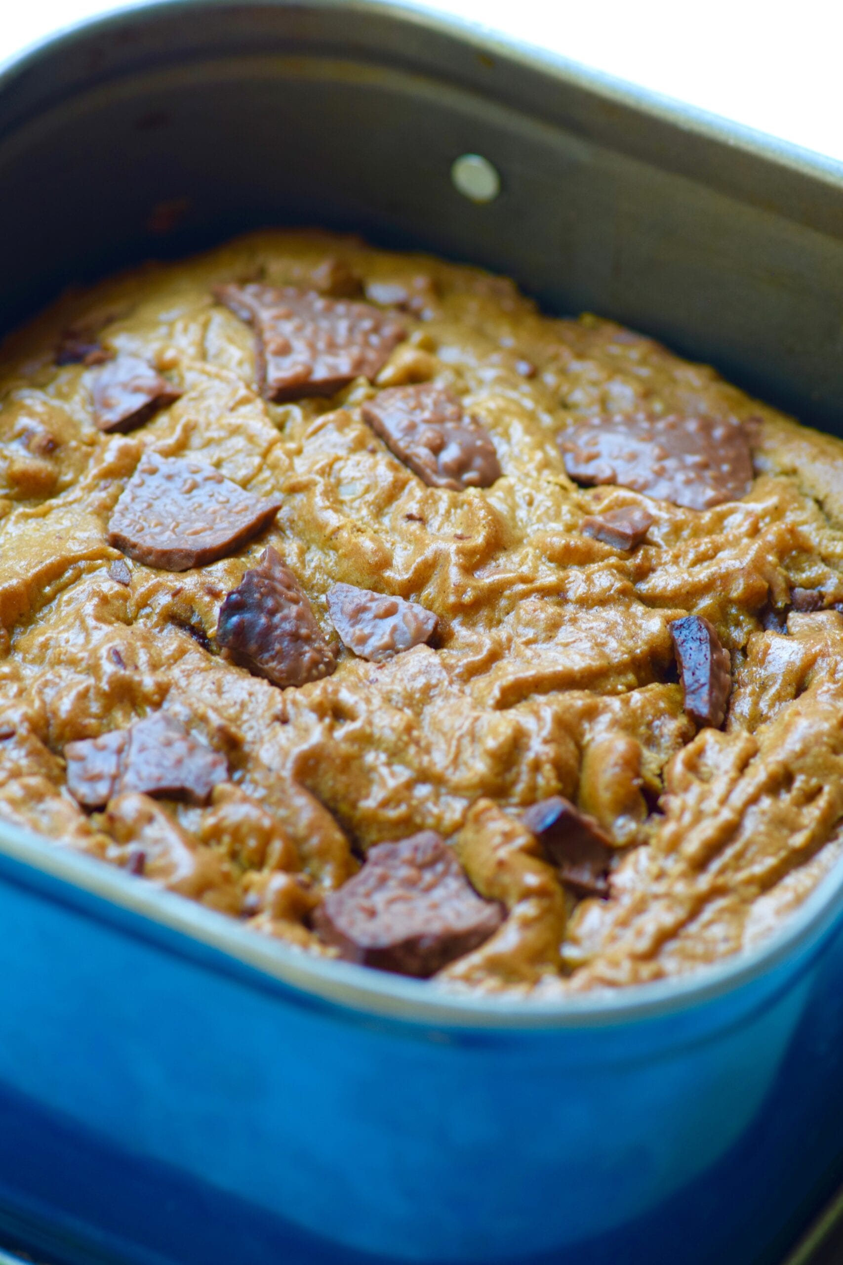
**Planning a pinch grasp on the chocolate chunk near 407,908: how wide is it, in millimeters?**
20 millimeters

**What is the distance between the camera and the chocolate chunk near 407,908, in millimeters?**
279 millimeters

